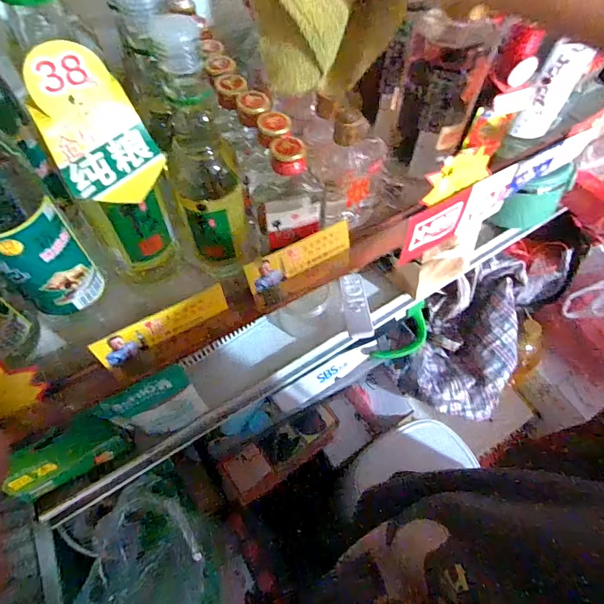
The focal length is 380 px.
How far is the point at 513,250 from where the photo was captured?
91.8 centimetres

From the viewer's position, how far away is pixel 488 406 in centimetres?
83.5

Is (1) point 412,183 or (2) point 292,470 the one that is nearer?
(1) point 412,183

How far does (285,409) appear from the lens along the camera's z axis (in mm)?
739

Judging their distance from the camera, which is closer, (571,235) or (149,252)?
(149,252)

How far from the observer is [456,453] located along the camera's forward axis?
0.713 metres

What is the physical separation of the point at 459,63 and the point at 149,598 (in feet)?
2.264

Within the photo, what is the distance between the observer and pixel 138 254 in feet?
1.102

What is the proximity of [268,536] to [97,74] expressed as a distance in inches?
32.66

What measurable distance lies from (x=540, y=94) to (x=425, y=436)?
0.569m

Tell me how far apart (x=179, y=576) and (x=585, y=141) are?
2.688 ft

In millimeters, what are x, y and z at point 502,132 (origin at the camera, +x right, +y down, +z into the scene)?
(232, -196, 444)

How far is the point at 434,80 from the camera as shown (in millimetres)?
341

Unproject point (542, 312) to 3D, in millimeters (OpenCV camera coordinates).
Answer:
(647, 27, 1033)

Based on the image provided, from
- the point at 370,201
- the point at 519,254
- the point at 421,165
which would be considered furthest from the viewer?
the point at 519,254

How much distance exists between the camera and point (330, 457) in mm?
895

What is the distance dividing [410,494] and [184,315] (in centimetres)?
45.8

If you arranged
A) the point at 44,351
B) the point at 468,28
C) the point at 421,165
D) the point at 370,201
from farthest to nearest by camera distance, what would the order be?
the point at 370,201
the point at 421,165
the point at 44,351
the point at 468,28

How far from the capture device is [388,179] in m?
0.418

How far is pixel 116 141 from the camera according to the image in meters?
0.245

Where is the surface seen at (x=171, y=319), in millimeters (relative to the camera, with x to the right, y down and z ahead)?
(-108, 15, 318)

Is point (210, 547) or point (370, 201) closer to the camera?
point (370, 201)

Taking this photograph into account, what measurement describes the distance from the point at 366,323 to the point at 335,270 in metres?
0.209
